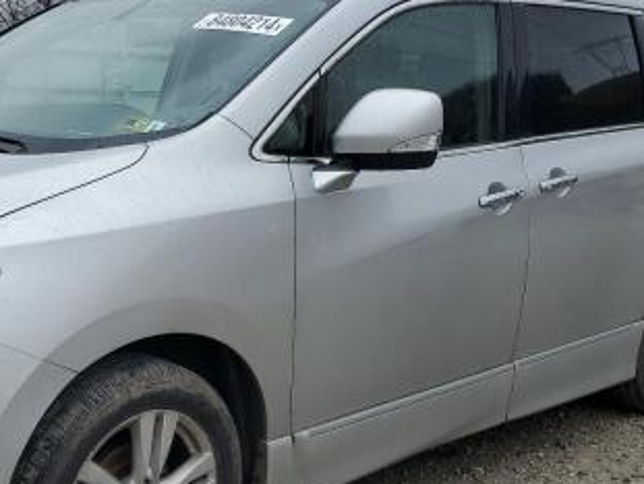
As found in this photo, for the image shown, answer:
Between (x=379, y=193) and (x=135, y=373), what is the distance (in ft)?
3.26

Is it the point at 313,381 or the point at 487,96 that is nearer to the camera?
the point at 313,381

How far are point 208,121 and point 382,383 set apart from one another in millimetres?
989

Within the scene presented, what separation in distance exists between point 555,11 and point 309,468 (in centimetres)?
205

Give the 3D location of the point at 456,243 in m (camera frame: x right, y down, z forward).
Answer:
(0.42, 0.01, 3.52)

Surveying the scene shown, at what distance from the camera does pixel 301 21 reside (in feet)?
10.7

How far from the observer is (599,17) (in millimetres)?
4465

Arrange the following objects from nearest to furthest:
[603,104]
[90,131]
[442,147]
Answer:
[90,131]
[442,147]
[603,104]

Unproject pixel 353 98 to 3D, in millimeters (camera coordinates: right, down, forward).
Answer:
(88, -425, 3283)

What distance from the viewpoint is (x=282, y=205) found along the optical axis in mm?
2967

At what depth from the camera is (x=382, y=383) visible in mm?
3347

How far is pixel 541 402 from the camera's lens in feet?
13.7

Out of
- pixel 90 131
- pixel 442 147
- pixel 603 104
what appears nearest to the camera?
pixel 90 131

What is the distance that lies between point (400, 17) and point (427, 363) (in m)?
1.09

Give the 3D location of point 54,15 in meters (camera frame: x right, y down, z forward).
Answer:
(-1.01, -0.86, 4.08)

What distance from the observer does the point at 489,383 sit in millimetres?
3837

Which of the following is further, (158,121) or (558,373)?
(558,373)

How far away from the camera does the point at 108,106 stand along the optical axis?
3136 millimetres

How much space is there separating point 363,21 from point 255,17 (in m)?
0.32

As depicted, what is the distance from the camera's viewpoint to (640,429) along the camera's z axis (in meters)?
4.93

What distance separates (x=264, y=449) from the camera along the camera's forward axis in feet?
9.99

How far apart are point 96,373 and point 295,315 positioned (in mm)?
644
